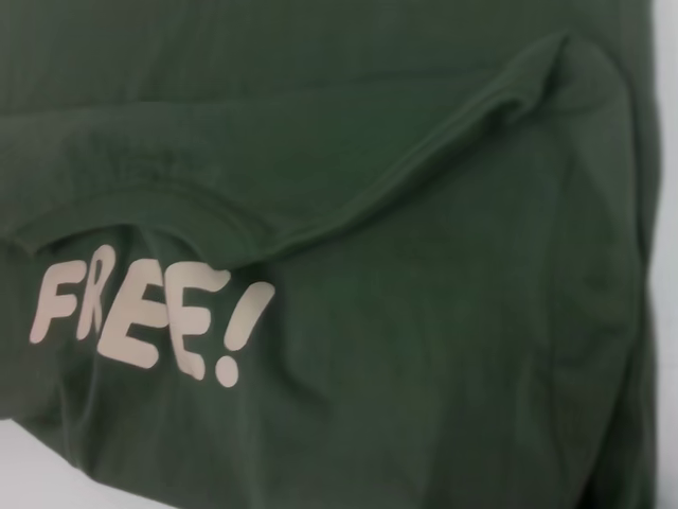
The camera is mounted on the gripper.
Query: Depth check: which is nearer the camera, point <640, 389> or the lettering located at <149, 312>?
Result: Point <640, 389>.
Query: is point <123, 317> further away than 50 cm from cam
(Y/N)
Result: N.
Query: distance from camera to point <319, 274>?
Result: 28.6 cm.
